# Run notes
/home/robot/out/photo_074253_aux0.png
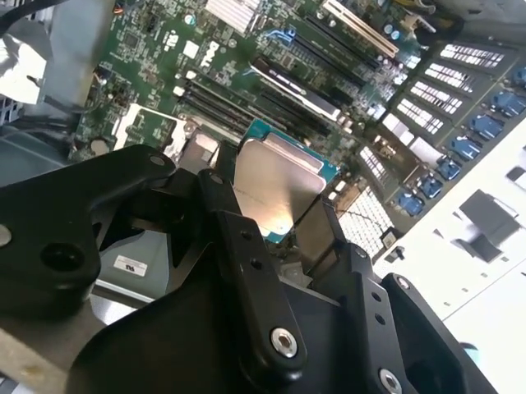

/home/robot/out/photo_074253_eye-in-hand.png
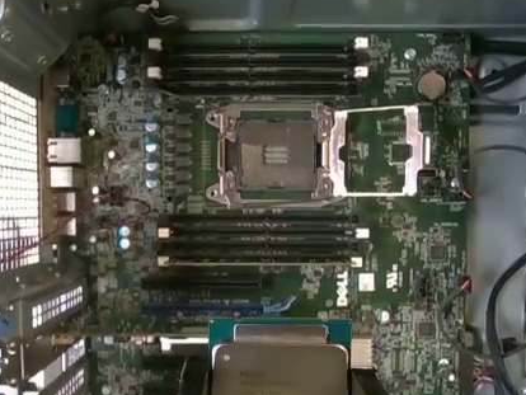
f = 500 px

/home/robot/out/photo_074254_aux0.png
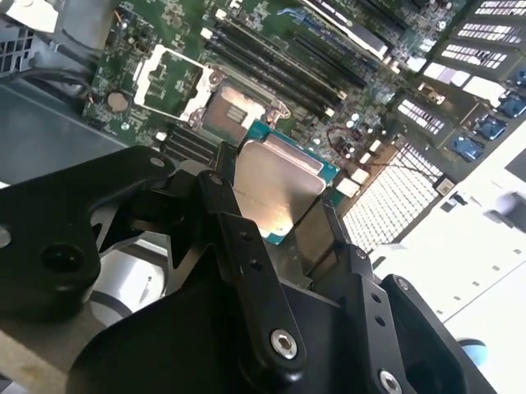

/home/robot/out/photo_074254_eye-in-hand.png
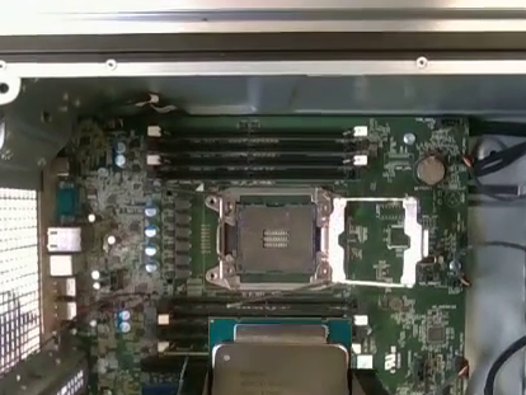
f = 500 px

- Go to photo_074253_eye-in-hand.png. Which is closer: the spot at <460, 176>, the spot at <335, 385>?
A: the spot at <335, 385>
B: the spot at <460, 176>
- A: the spot at <335, 385>
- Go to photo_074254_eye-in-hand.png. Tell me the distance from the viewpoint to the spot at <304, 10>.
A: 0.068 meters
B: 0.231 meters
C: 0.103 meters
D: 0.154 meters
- B: 0.231 meters
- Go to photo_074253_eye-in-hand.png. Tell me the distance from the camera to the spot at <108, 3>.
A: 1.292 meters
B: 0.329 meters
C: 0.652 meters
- B: 0.329 meters
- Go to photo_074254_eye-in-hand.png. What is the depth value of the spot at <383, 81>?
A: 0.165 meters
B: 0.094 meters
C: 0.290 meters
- C: 0.290 meters
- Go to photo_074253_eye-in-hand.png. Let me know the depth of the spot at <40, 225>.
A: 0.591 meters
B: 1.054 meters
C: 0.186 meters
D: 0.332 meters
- D: 0.332 meters
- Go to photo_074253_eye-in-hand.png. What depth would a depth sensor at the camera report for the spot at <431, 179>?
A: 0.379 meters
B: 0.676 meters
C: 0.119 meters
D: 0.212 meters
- A: 0.379 meters
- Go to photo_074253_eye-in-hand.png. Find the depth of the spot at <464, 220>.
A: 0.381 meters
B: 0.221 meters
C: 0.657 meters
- A: 0.381 meters
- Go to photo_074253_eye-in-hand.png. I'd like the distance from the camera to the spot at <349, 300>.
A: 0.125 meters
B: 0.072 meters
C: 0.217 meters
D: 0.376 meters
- D: 0.376 meters
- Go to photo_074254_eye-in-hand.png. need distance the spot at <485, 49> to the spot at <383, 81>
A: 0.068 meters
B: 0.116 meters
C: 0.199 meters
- A: 0.068 meters
